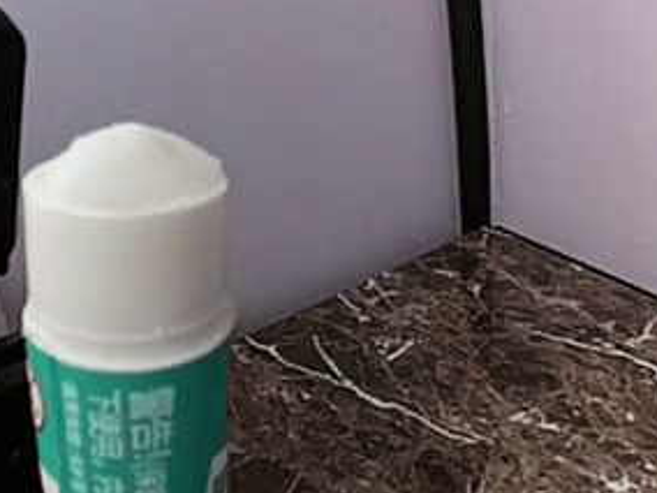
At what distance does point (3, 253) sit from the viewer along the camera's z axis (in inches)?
5.04

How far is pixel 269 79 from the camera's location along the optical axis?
0.798 meters

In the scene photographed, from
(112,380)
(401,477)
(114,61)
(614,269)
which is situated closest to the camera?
(112,380)

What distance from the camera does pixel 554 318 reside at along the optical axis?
2.581 ft

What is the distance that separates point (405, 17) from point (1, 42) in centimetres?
82.0

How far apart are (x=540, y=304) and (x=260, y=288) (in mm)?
303

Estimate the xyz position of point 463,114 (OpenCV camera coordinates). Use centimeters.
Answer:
(17.0, -16.2, 97.1)

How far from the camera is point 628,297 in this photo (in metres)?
0.798

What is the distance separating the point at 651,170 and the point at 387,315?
31.6 centimetres

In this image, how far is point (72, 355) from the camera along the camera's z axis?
2.91 inches

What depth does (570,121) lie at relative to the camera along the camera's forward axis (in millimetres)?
859

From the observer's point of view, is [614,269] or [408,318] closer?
[408,318]

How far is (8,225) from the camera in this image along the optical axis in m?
0.127

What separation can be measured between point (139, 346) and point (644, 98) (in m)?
0.781

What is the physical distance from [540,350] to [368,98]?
341 mm

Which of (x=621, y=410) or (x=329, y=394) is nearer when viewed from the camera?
(x=621, y=410)

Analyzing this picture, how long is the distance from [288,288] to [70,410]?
0.822m

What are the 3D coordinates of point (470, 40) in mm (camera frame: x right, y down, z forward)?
(175, -245, 926)

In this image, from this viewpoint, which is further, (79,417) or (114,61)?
(114,61)

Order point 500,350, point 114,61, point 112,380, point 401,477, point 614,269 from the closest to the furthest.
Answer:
point 112,380
point 401,477
point 114,61
point 500,350
point 614,269

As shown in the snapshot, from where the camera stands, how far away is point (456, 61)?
37.18 inches

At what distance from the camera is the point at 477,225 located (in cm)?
103.6

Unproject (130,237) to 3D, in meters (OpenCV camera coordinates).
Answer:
(-0.018, -0.001, 0.070)
